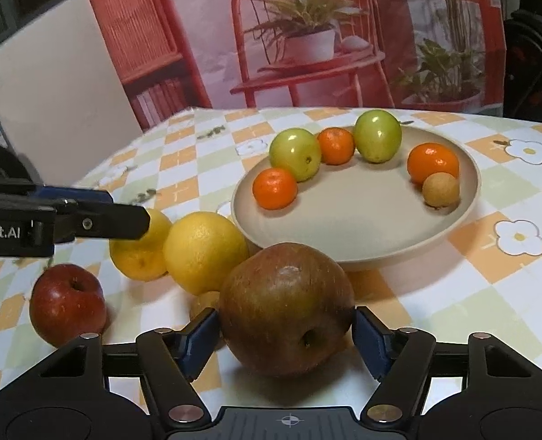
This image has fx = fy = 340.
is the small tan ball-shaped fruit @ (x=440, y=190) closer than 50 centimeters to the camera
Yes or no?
yes
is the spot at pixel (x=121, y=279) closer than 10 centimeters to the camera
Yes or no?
no
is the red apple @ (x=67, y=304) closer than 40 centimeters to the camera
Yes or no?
yes
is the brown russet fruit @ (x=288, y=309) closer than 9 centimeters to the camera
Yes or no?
no
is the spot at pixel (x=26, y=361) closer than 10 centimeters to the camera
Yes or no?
no
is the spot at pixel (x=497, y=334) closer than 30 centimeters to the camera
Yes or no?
yes
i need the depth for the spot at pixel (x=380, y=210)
25.0 centimeters
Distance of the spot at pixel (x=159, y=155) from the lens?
50.2 centimeters
